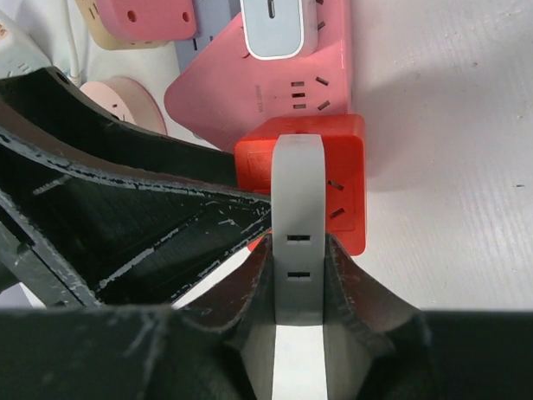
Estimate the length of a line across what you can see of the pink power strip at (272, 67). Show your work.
Actual span: about 12.1 cm
Edge pixels: (164, 103), (350, 43)
Span in the image = sqrt((350 - 164)^2 + (103 - 43)^2) = 195 px
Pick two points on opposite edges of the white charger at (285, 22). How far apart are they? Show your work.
Actual span: about 3.7 cm
Edge pixels: (243, 22), (317, 22)
Span in the image = 317 - 243 = 74 px
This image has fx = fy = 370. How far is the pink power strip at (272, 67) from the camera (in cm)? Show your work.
Distance from the camera = focal length * actual span / span in the image = 370 * 12.1 / 195 = 23.0 cm
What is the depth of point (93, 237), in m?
0.142
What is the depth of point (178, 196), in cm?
14.8
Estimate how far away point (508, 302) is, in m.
0.233
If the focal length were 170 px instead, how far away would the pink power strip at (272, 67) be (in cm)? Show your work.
Distance from the camera = focal length * actual span / span in the image = 170 * 12.1 / 195 = 10.5 cm
